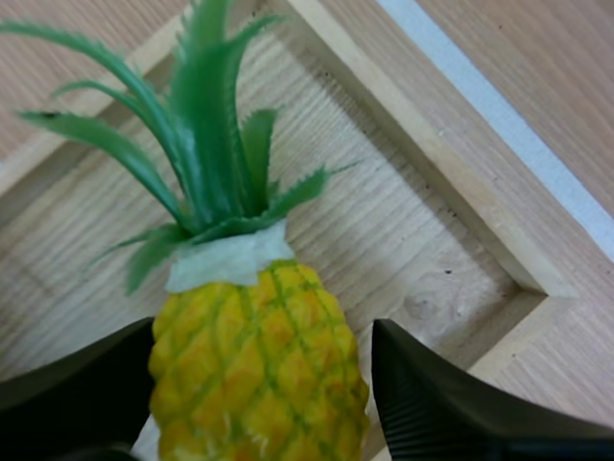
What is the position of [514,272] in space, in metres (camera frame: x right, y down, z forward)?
(0.073, 0.014, 0.132)

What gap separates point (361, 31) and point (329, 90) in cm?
3.2

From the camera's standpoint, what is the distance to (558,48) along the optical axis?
0.15 metres

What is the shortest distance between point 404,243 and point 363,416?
0.213 feet

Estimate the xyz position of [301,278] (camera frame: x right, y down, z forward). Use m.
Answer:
(-0.002, 0.011, 0.095)

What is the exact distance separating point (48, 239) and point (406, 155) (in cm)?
13.3

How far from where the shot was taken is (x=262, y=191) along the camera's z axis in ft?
0.31

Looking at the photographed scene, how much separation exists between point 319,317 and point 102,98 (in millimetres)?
101

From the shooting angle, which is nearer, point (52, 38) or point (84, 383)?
point (84, 383)

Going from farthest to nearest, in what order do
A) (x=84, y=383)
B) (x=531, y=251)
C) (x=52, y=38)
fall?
(x=52, y=38), (x=531, y=251), (x=84, y=383)

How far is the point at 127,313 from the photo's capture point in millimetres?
135

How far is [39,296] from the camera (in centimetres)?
13.4

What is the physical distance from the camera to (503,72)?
0.490ft

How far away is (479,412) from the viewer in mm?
61

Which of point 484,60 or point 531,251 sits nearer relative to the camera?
point 531,251

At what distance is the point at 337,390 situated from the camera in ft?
0.29

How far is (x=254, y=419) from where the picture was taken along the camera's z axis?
0.257 ft
